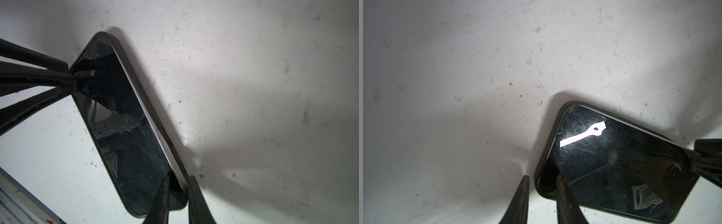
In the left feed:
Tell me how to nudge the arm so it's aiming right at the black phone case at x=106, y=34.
5.6 cm left, 9.2 cm up
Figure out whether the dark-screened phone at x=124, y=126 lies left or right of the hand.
Left
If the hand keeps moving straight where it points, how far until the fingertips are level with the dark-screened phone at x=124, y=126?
Approx. 3.0 cm
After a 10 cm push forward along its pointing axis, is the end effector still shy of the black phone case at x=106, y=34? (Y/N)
N
